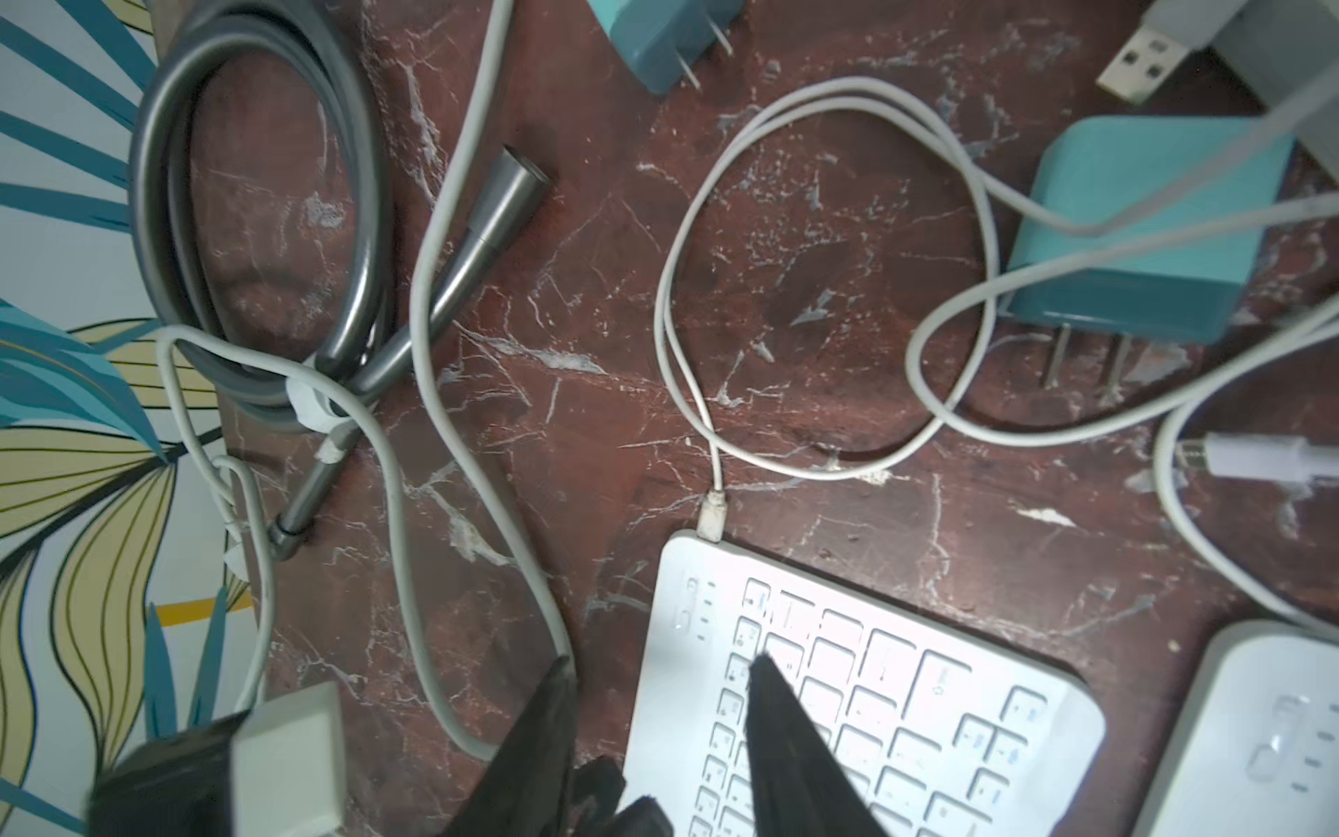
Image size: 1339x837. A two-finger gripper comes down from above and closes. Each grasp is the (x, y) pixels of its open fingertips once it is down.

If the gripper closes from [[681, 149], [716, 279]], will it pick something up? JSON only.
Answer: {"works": false, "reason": "slips"}

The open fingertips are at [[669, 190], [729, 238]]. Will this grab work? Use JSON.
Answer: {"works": true}

